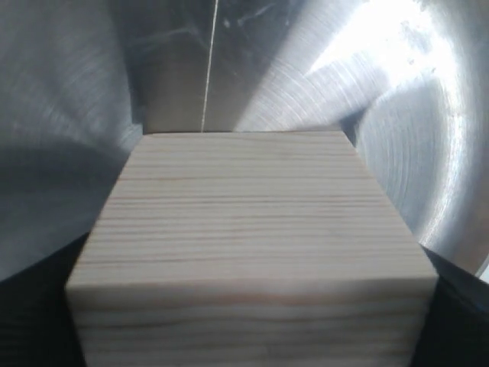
[request] How should the TCP move, along its own three axes, to reach the plate near column 69, row 115, in cm?
[reply] Left: 6.4 cm, up: 4.3 cm, forward: 3.5 cm.
